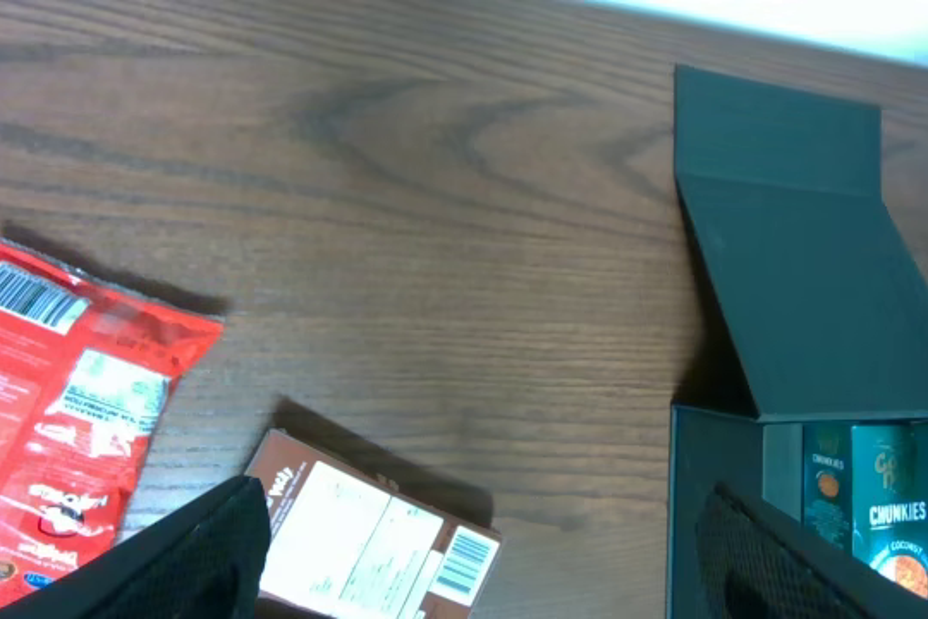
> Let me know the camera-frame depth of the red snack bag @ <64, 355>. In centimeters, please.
25.5 cm.
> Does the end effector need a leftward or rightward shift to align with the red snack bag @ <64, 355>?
Left.
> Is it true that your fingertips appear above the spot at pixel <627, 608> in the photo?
Yes.
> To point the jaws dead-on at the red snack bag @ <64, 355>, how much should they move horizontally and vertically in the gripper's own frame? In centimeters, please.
19.0 cm to the left, then 5.8 cm down.
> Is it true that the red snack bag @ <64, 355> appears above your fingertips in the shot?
Yes.
